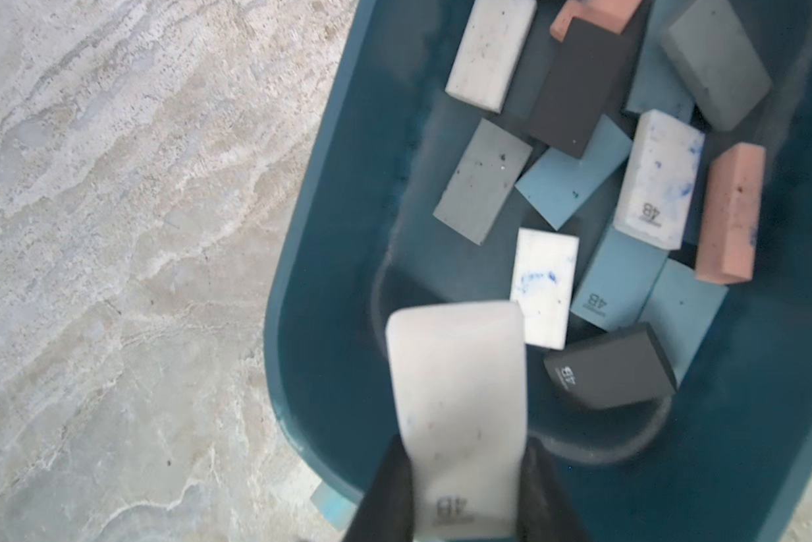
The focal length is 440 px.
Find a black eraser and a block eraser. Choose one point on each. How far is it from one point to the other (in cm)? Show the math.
Black eraser: pixel (614, 368), depth ≈ 17.0 cm
Block eraser: pixel (500, 17), depth ≈ 18.1 cm
Gap across the image ≈ 13.7 cm
Depth gap = 18.1 - 17.0 = 1.1 cm
Distance = sqrt(gap across the image^2 + depth gap^2) = sqrt(13.7^2 + 1.1^2) = 13.7 cm
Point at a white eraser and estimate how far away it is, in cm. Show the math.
Pixel: (654, 201)
Edge pixels: (645, 241), (675, 118)
Apparent size = sqrt((675 - 645)^2 + (241 - 118)^2) = 127 px
Actual size ≈ 4.5 cm
Depth = focal length * actual size / apparent size = 440 * 4.5 / 127 = 15.6 cm
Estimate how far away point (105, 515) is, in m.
0.24
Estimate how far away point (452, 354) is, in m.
0.08
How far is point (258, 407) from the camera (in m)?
0.22
